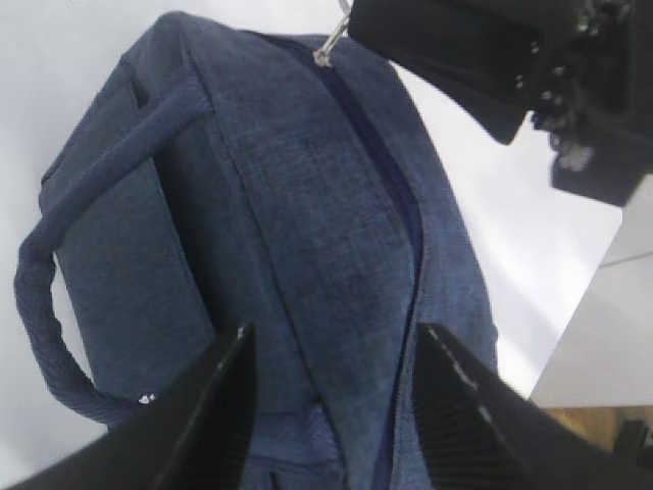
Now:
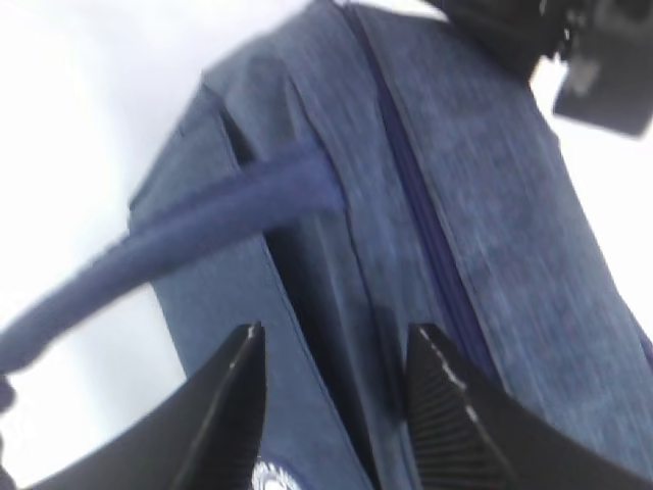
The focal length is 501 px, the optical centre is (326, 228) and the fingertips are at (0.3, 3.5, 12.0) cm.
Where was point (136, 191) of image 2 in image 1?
[50, 168]
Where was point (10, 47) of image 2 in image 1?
out of view
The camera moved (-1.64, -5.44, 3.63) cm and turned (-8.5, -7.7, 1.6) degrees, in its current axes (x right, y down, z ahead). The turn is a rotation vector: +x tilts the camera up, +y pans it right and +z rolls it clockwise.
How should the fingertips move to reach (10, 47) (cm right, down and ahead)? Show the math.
Match in image 1: out of view, so can't triangulate
Depth by eye ≈ 23.8 cm
Right of the camera = (x - centre x) * depth / focal length = (10 - 326) * 23.8 / 501 = -15.0 cm
Down from the camera = (y - centre y) * depth / focal length = (47 - 228) * 23.8 / 501 = -8.6 cm
Offset = (right, down, depth) - fingertips = (-15.0, -8.6, 23.8) - (0.3, 3.5, 12.0) = (-15.3, -12.1, 11.8) cm
Between the fingers? no
